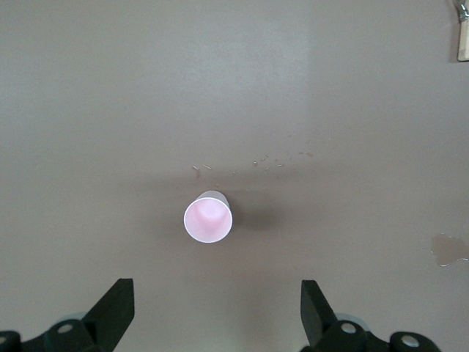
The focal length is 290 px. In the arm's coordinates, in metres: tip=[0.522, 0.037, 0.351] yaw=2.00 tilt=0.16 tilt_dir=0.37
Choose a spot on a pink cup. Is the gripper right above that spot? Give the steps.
Pink cup: at (207, 216)
Where the gripper would land: (232, 164)
Error right in the picture ≈ -0.049 m
Error up in the picture ≈ -0.095 m
Picture right, in the arm's axes = (cos(yaw), sin(yaw)) = (cos(2.00), sin(2.00)) = (-0.416, 0.909)
Picture up, in the arm's axes = (-sin(yaw), cos(yaw)) = (-0.909, -0.416)
Move = error right × picture right + error up × picture up = -0.049 × (-0.416, 0.909) + (-0.095) × (-0.909, -0.416) = (0.107, -0.005) m
Target = tip + move = (0.522, 0.037) + (0.107, -0.005) = (0.629, 0.032) m
Length of the move = √(0.107² + (-0.005)²) = 0.107 m
Lined up (within 0.02 m)? 0.107 ≥ 0.02, so no
